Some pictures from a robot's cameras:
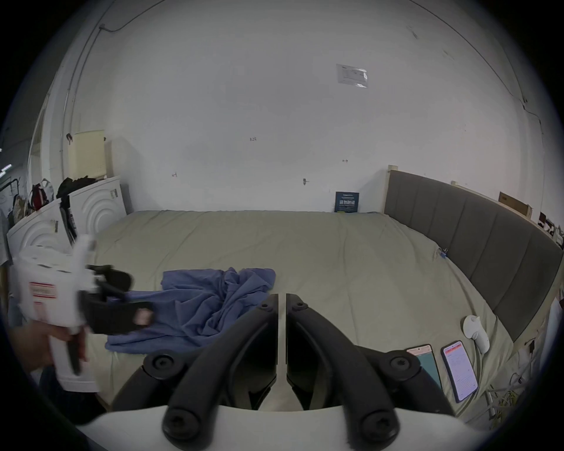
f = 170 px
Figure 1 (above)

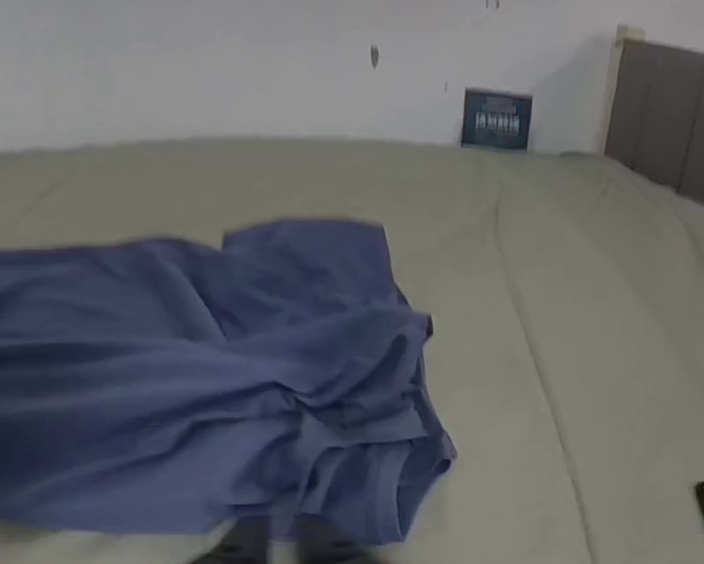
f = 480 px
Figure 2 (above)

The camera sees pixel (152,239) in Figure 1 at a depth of 66 centimeters.
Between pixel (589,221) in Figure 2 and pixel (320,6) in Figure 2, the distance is 74 centimeters.
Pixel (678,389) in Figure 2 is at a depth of 36 centimeters.
